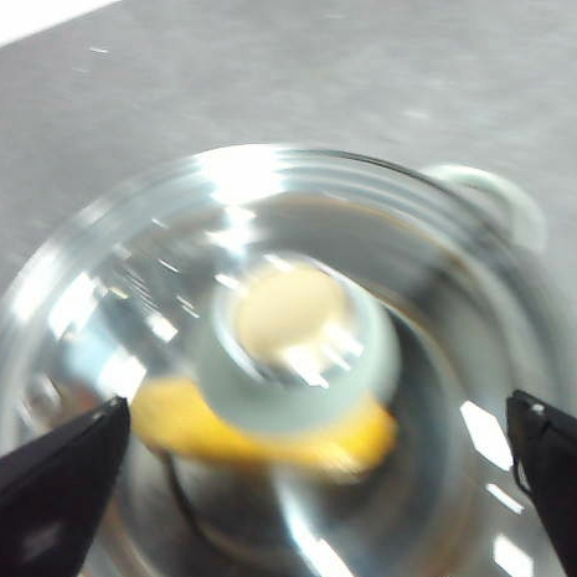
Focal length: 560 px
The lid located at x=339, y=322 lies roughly 0.054 m from the fingertips.
